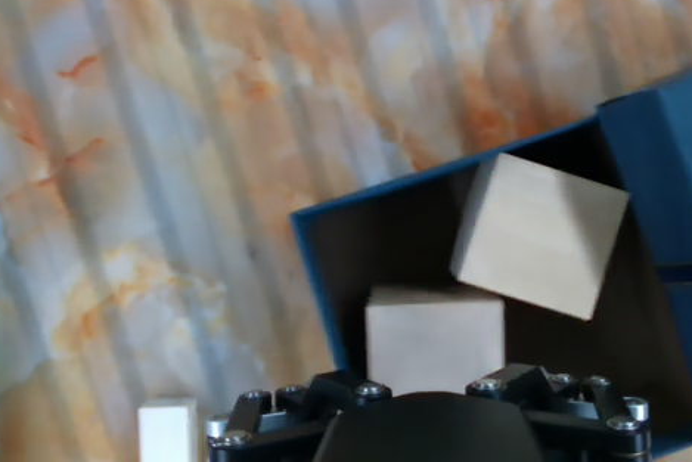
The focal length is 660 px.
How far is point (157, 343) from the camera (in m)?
0.344
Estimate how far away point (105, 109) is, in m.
0.337
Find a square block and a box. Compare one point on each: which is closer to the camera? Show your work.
Square block: at (537, 233), depth ≈ 29.0 cm
Box: at (675, 145), depth ≈ 25.5 cm
Comparison: 25.5 < 29.0
Answer: box
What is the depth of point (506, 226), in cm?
28.9
